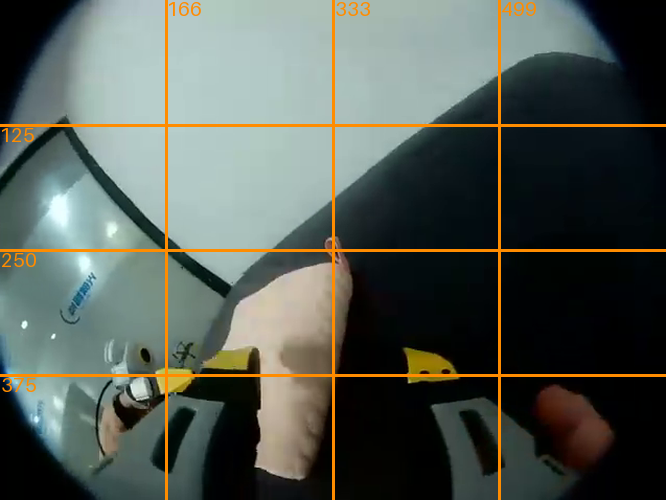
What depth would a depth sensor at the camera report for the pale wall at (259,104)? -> about 35.7 centimetres
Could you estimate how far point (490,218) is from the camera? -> about 12.0 centimetres
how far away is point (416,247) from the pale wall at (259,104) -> about 40.9 centimetres
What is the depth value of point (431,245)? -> about 15.4 centimetres
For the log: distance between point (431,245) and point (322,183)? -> about 36.5 centimetres
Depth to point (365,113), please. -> about 34.6 centimetres
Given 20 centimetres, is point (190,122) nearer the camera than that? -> no
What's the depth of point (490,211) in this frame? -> about 12.2 centimetres
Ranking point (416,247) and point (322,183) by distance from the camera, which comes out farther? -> point (322,183)
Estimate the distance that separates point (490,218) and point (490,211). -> about 0.6 centimetres
